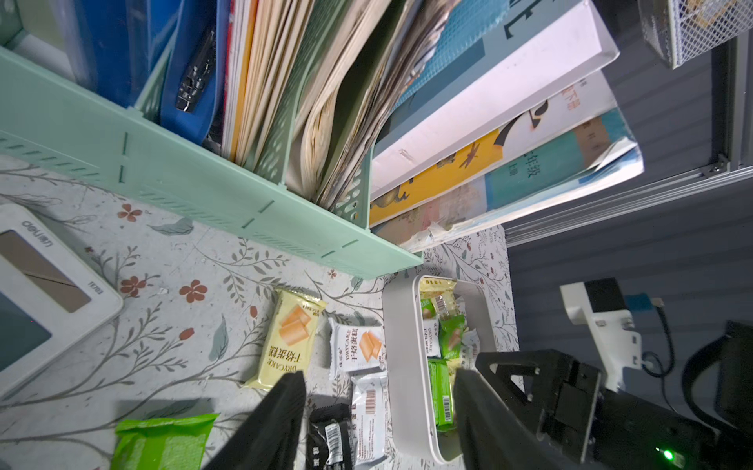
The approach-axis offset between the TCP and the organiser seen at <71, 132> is 8.6 centimetres.
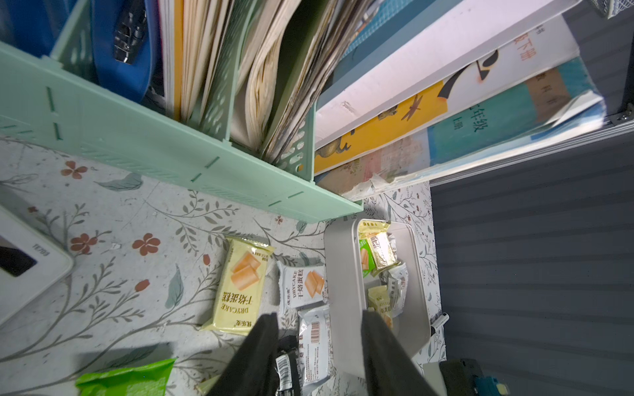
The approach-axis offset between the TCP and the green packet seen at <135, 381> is 1.8 centimetres.
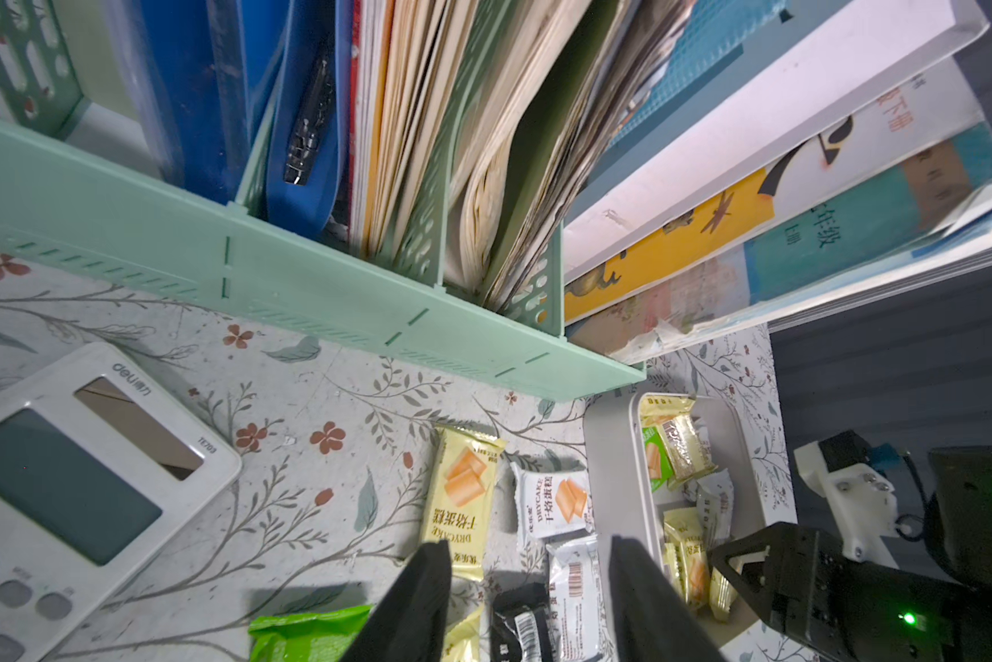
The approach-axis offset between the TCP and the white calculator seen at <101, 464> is 5.2 centimetres.
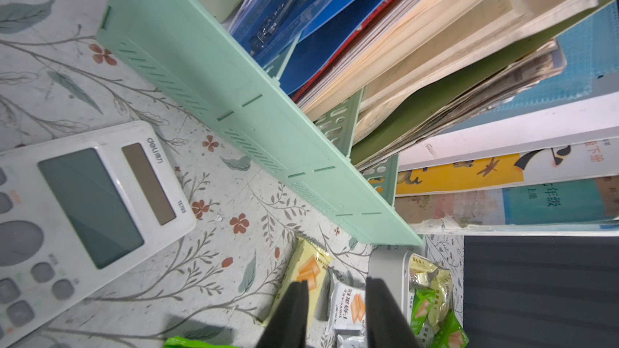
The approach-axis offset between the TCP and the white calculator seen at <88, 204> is 4.4 centimetres.
